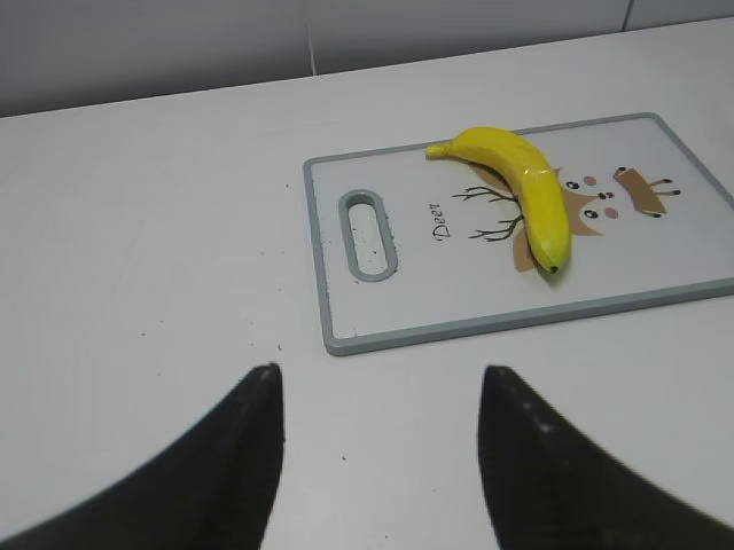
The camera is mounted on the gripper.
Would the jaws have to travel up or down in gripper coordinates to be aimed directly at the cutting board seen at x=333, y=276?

Down.

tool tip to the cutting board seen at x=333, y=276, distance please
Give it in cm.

34.9 cm.

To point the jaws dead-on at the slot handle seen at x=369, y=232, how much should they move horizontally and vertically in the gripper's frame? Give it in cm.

Left: 0.5 cm / down: 8.0 cm.

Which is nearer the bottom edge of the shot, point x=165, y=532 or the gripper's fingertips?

Point x=165, y=532.

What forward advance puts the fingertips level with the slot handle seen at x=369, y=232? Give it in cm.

37.7 cm.

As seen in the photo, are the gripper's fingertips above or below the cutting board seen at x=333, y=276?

Below.

